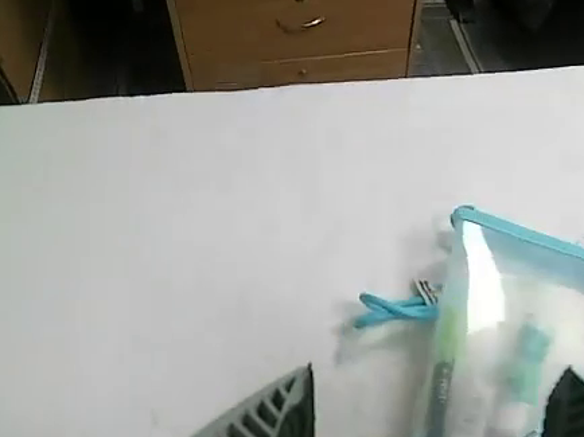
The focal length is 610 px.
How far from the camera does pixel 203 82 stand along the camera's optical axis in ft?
4.252

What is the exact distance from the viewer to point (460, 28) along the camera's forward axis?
1515mm

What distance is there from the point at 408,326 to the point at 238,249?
0.366 feet

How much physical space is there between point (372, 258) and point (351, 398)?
8.7 cm

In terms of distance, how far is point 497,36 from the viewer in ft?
4.915

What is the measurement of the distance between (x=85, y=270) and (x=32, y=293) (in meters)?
0.031

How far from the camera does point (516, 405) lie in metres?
0.321

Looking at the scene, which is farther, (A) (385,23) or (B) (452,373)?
(A) (385,23)

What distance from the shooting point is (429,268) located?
36.6cm

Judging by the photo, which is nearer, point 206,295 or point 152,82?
point 206,295

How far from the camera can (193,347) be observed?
34.2 centimetres

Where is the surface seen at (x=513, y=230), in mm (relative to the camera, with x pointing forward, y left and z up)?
(378, -139, -7)

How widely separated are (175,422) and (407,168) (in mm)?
213

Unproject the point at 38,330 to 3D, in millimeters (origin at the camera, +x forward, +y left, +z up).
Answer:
(350, 141, -63)

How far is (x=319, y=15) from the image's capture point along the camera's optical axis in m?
1.194

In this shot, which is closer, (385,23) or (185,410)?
(185,410)

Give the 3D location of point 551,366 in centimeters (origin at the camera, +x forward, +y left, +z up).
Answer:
(33.3, -14.5, -8.3)

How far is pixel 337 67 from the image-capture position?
51.56 inches

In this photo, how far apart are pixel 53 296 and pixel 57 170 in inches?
3.54

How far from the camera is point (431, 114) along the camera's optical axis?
0.428 m

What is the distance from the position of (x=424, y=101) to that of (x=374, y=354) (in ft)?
0.633
